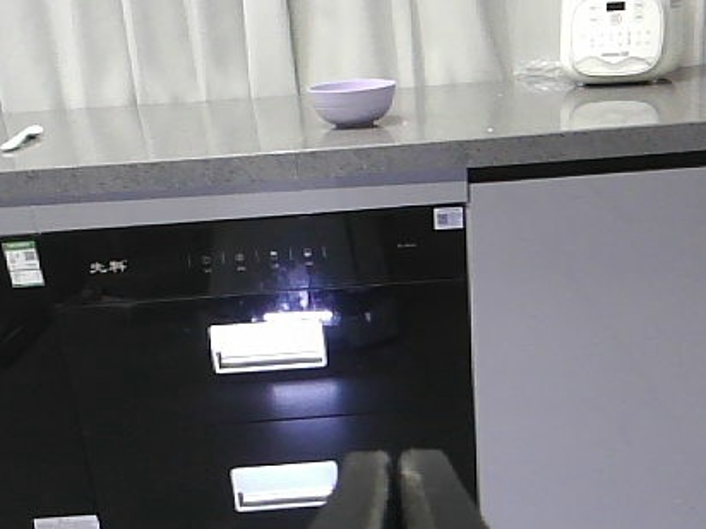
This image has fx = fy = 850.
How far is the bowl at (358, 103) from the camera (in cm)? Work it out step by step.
Physical size ≈ 10.9 cm
Edge pixels: (314, 103), (389, 103)
Apparent size = 389 - 314 = 75 px
Distance from the camera = focal length · physical size / apparent size = 850 · 10.9 / 75 = 123.5 cm
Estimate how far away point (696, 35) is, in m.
1.666
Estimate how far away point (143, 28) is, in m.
1.673
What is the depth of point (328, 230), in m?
1.175
